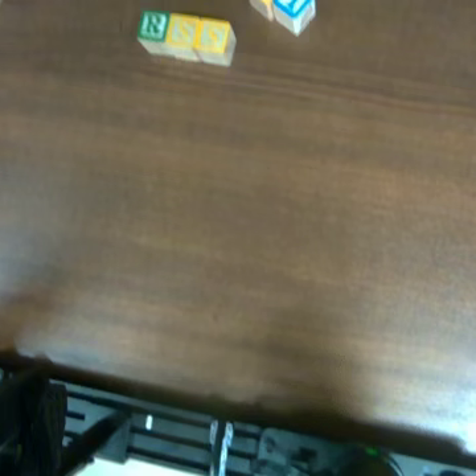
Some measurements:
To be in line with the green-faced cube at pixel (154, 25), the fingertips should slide 11.2cm left.
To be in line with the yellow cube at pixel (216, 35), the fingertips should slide 4.9cm left.
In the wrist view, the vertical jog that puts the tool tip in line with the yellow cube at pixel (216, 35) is 7.7cm up.
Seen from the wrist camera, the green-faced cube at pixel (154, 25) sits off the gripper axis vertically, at 8.6cm up.
